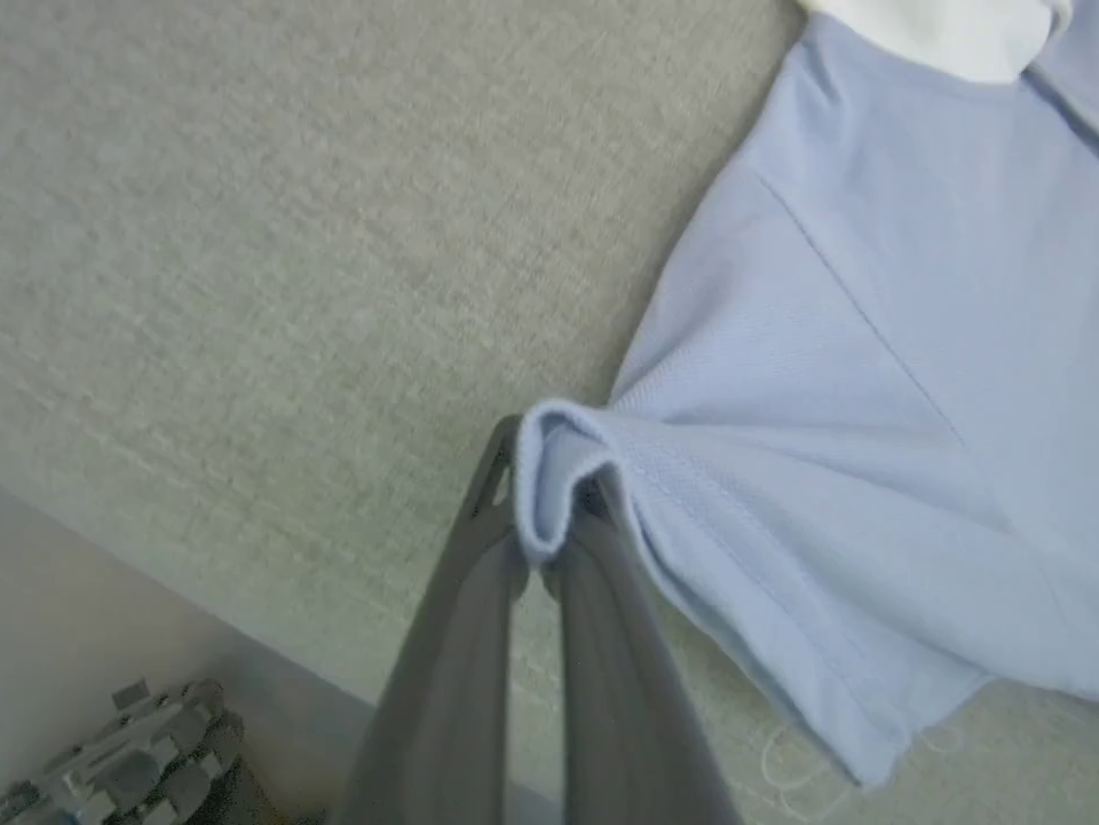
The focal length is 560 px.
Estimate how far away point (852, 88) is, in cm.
15.2
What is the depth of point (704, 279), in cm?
13.9
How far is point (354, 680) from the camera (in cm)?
12.8
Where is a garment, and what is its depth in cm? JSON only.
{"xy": [911, 448], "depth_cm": 15.1}
